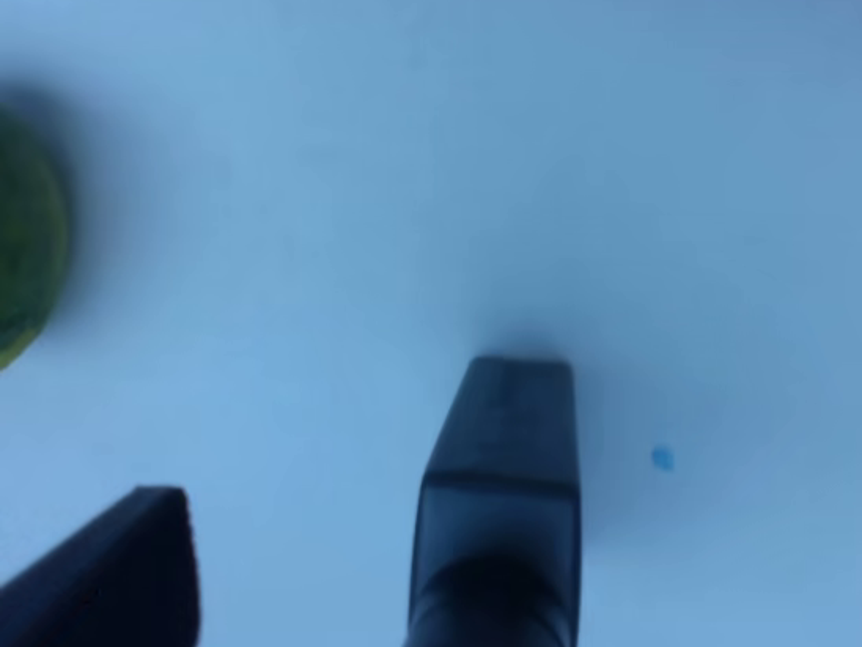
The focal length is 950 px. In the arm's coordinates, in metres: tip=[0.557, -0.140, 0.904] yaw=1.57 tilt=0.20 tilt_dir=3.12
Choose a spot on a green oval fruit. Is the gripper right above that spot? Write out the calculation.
Green oval fruit: pixel (33, 207)
Spot straight below the gripper: (513, 278)
Error right in the picture ≈ -0.133 m
Error up in the picture ≈ 0.025 m
Picture right, in the arm's axes = (cos(yaw), sin(yaw)) = (cos(1.57), sin(1.57)) = (0.001, 1.000)
Picture up, in the arm's axes = (-sin(yaw), cos(yaw)) = (-1.000, 0.001)
Move = error right * picture right + error up * picture up = -0.133 * (0.001, 1.000) + 0.025 * (-1.000, 0.001) = (-0.025, -0.133) m
Target = tip + move = (0.557, -0.140) + (-0.025, -0.133) = (0.532, -0.273) m
Distance to move = sqrt((-0.025)^2 + (-0.133)^2) = 0.135 m
Lined up (within 0.02 m)? 0.135 >= 0.02, so no
